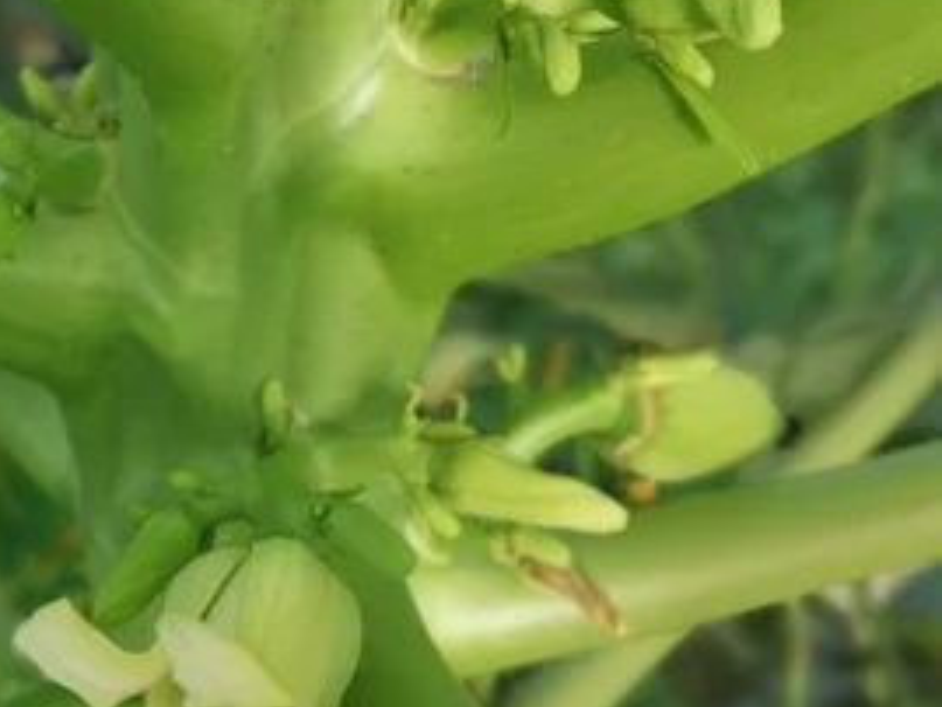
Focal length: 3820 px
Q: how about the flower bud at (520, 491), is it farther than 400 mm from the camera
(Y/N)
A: Y
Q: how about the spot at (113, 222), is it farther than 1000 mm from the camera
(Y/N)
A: N
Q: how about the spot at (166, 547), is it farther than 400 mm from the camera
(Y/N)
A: Y
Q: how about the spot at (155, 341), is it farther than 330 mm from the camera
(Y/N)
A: Y
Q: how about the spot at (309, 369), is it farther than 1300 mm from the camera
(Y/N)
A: N
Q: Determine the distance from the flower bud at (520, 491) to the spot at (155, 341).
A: 7.4 cm or so.
